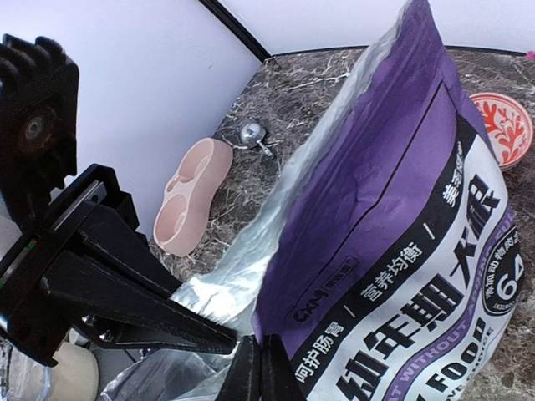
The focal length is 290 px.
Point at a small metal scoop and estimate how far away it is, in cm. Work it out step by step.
Pixel: (253, 133)
Edge pixels: (255, 146), (264, 127)
Size in the image = √((264 − 255)² + (146 − 127)²) = 21 px
True size ≈ 4.7 cm
Distance from the camera = focal length × true size ÷ size in the image = 290 × 4.7 ÷ 21 = 64.9 cm
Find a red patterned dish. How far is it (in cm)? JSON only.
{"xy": [498, 108], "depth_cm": 26.9}
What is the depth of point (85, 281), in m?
0.090
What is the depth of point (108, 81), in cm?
61.9
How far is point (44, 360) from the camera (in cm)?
9.3
